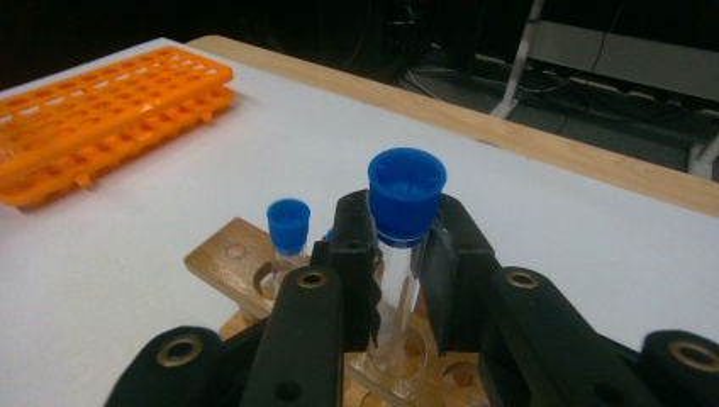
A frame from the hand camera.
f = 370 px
Query: From the camera's view, to reach the blue cap at (289, 212), which way must the orange rack at (80, 122) travel horizontally?
Result: Right.
Query: Relative to the camera, is the wooden stand at (228, 262) closer or farther than the orange rack at (80, 122)?
Result: Closer.
Query: Compared with the wooden stand at (228, 262), which side is the orange rack at (80, 122) on in the image, left or right?
Result: Left.
Query: Is the blue cap at (289, 212) too wide to grasp if the fingers open to 3 cm? Write 1 for yes and 0 for no.
Result: 0
Query: camera-relative depth of the orange rack at (80, 122) versus the blue cap at (289, 212): farther or closer?
Result: Farther.
Query: For the blue cap at (289, 212) to reach the orange rack at (80, 122), which vertical direction in the image does it need to move?
Result: Up.
Query: The direction from the orange rack at (80, 122) to the wooden stand at (228, 262) in the image: down or up?
Result: Down.
